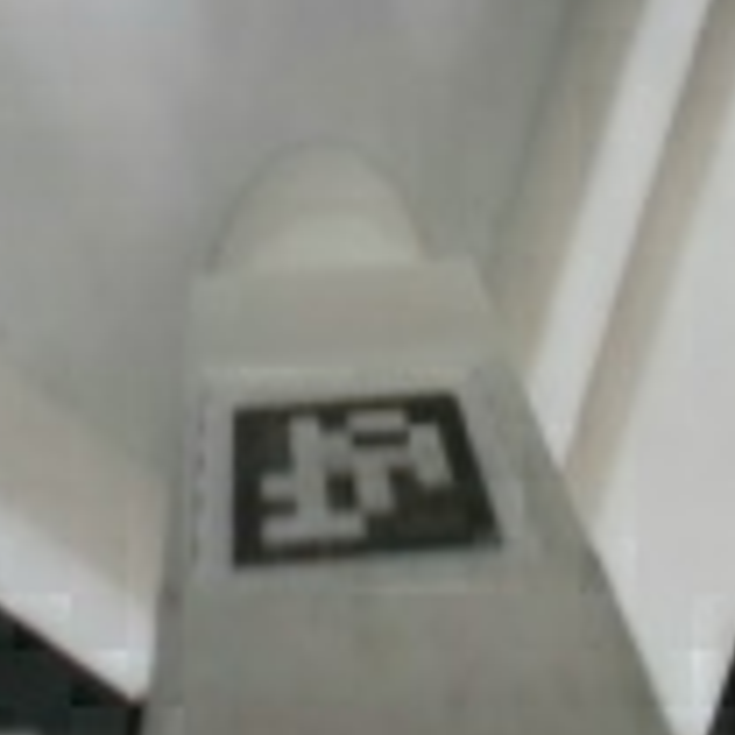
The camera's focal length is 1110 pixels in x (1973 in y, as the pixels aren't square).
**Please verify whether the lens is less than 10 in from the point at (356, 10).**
Yes.

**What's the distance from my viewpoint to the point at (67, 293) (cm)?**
Maybe 15.4 cm.

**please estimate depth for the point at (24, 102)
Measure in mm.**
149 mm.

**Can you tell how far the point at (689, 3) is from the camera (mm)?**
133 mm.

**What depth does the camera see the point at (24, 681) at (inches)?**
Around 6.5 in.

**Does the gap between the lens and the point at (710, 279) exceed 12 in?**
No.

